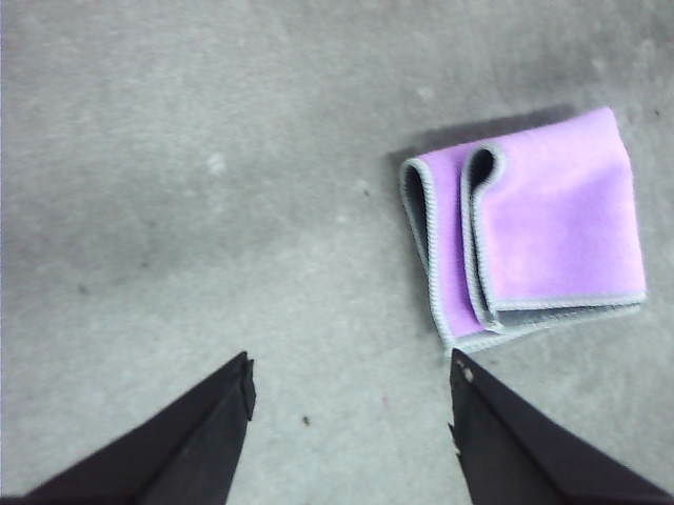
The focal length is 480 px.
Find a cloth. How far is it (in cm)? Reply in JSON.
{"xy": [522, 216], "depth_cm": 27.9}
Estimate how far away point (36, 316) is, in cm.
21.8
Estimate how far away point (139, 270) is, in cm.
23.1
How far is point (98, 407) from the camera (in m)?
0.222
